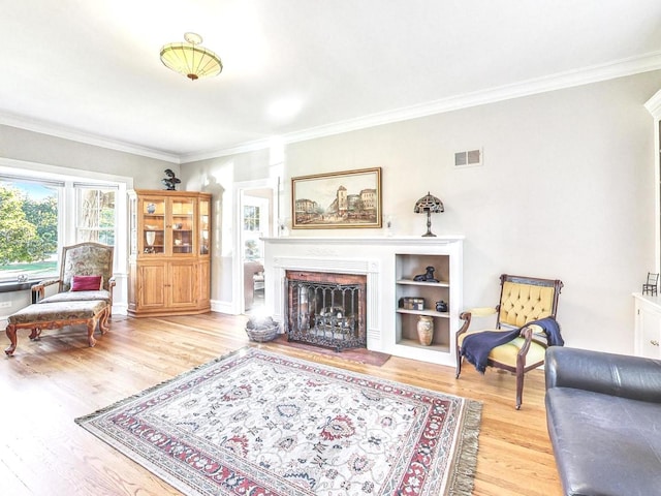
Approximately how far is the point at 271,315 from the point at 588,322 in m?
3.49

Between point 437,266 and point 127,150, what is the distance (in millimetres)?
5185

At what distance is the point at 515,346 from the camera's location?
2.52m

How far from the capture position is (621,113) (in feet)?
8.91

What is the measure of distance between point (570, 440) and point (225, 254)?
16.3ft

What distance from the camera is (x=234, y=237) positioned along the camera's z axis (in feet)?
17.0

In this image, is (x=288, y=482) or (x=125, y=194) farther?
(x=125, y=194)

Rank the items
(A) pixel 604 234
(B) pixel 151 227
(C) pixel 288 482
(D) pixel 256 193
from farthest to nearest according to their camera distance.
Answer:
(D) pixel 256 193, (B) pixel 151 227, (A) pixel 604 234, (C) pixel 288 482

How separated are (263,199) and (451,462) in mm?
5585

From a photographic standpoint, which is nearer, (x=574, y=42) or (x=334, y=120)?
(x=574, y=42)

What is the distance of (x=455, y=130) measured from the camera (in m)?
3.39

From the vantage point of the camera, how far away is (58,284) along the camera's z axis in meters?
4.67

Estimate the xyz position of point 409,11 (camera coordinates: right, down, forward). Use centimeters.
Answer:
(53, -159, 208)

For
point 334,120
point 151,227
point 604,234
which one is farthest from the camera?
point 151,227

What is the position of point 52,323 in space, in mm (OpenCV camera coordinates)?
(-3180, 867, 3527)

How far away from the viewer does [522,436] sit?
79.4 inches

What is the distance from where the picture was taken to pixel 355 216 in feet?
13.1

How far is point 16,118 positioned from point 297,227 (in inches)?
151

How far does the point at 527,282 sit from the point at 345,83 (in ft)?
8.55

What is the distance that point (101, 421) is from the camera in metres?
2.17

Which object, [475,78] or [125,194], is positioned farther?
[125,194]

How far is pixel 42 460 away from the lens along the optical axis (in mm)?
1783

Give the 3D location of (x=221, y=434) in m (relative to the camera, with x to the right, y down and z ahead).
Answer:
(-0.72, 1.23, 2.04)
